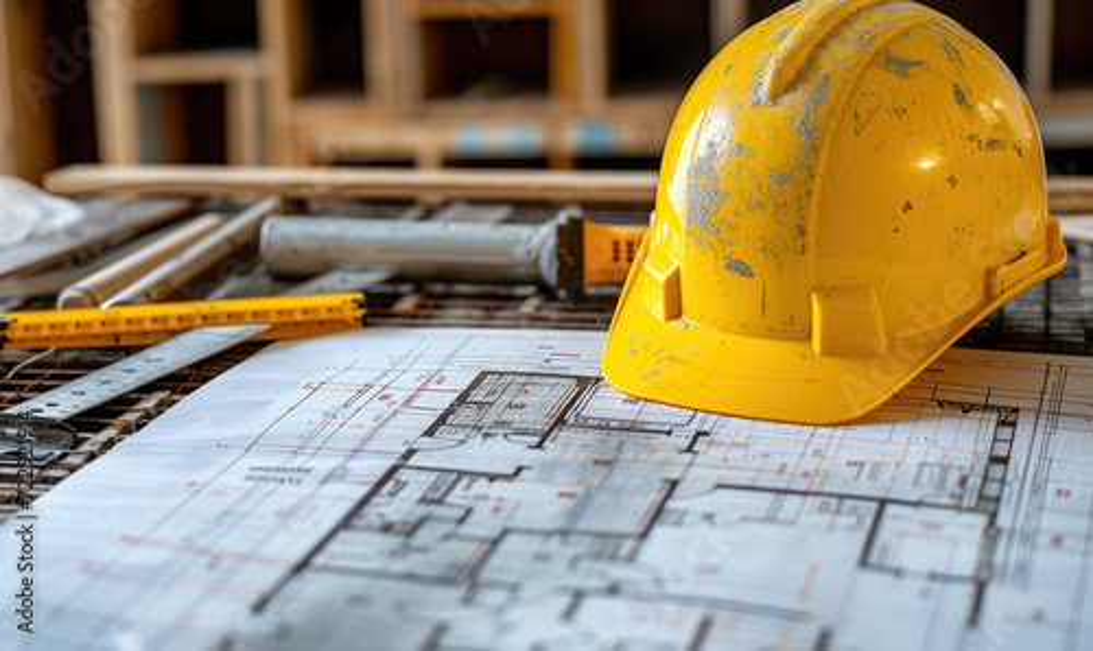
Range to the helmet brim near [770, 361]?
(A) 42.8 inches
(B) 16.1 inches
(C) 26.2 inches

(A) 42.8 inches

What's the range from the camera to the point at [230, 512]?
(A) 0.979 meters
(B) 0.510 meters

(A) 0.979 meters

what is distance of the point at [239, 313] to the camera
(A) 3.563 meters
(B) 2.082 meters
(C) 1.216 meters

(C) 1.216 meters

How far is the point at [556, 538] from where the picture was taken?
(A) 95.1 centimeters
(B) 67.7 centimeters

(A) 95.1 centimeters

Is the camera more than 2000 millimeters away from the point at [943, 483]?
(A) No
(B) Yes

(A) No

